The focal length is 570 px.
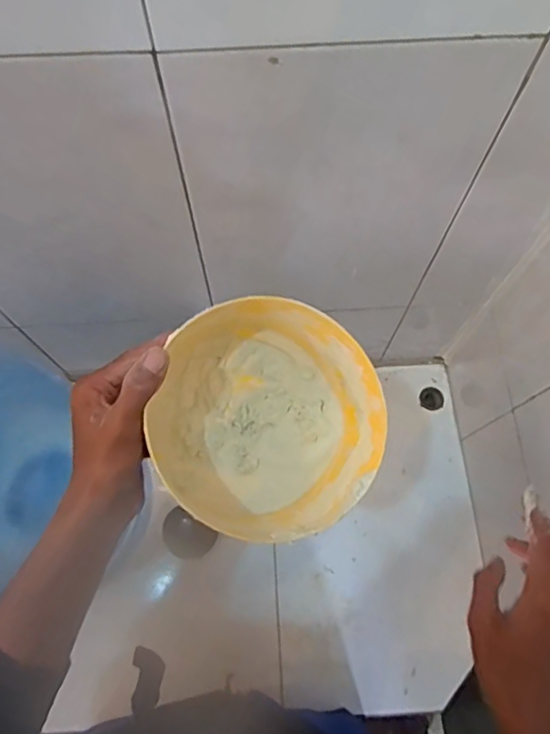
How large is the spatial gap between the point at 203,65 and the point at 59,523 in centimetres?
32.2

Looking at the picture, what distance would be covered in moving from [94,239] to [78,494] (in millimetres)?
284

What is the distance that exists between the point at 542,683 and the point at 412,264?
1.359 feet

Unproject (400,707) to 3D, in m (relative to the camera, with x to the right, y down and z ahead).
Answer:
(0.173, 0.470, 0.790)

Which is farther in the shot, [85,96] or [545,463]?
[545,463]

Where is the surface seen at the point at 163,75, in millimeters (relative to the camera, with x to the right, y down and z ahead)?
(-74, -194, 380)

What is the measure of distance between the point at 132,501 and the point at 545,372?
0.454m

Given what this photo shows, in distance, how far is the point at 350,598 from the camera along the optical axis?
0.829 meters

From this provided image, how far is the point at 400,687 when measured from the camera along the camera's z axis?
0.796m

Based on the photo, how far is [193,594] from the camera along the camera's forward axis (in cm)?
83.8

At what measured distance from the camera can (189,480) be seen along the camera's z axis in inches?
18.57

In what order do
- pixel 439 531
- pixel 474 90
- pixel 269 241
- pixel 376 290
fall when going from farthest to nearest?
pixel 439 531, pixel 376 290, pixel 269 241, pixel 474 90

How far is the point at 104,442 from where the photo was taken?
0.379m

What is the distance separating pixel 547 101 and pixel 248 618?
737mm

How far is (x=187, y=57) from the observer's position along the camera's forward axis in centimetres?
37.0

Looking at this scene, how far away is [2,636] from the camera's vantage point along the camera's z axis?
0.388 metres

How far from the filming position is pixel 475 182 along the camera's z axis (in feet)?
1.664

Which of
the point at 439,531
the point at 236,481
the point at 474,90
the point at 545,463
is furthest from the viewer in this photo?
the point at 439,531

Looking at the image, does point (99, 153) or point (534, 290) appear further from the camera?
point (534, 290)

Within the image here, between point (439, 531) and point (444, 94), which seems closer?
point (444, 94)

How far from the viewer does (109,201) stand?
535 mm

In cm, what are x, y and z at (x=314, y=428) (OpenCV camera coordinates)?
(3.4, 5.3, 49.4)

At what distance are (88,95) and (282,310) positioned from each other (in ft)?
0.740
